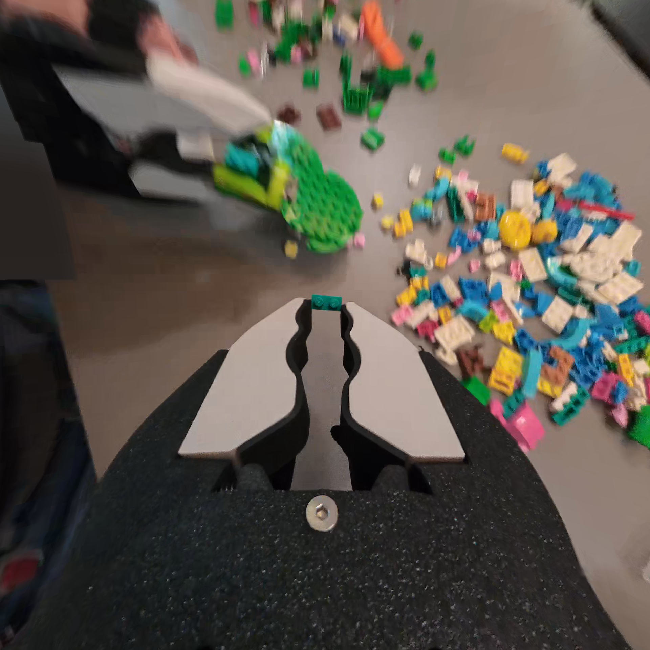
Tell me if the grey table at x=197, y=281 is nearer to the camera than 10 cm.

No

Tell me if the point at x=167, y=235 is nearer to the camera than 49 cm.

Yes

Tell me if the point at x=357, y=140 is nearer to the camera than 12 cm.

No

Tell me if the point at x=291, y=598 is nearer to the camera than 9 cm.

Yes

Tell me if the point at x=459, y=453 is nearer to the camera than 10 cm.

Yes

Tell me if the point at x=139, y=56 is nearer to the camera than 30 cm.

Yes

